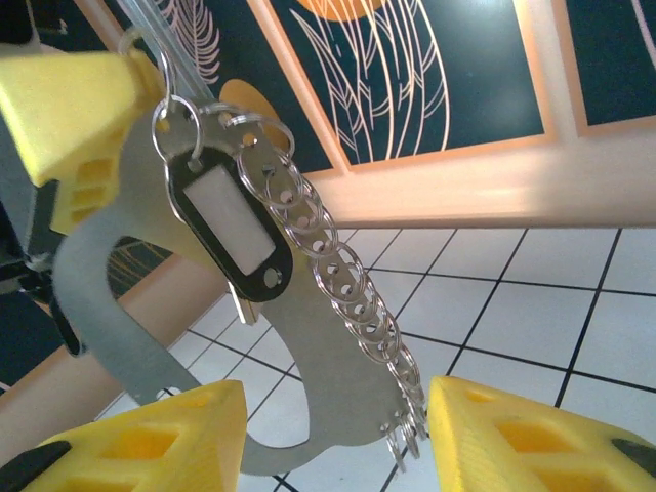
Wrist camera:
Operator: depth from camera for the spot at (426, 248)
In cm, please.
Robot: The spot at (426, 248) lies at roughly 58.8 centimeters from the camera.
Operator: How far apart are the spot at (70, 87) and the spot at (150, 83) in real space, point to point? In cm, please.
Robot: The segment joining the spot at (70, 87) and the spot at (150, 83) has a length of 1.9 centimeters.
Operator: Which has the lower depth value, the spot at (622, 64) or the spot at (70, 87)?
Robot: In this photo, of the spot at (622, 64) and the spot at (70, 87), the one closer to the camera is the spot at (70, 87).
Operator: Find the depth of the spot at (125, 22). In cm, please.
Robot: The spot at (125, 22) is at a depth of 70.8 centimeters.
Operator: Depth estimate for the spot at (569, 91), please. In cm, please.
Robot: The depth of the spot at (569, 91) is 41.3 centimeters.
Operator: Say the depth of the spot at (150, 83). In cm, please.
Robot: Measured from the camera, the spot at (150, 83) is 10.6 centimeters away.
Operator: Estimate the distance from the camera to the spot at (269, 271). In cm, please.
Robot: The z-distance from the camera to the spot at (269, 271) is 11.8 centimeters.
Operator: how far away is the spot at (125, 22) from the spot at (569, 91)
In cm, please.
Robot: The spot at (125, 22) lies at a distance from the spot at (569, 91) of about 71.6 centimeters.
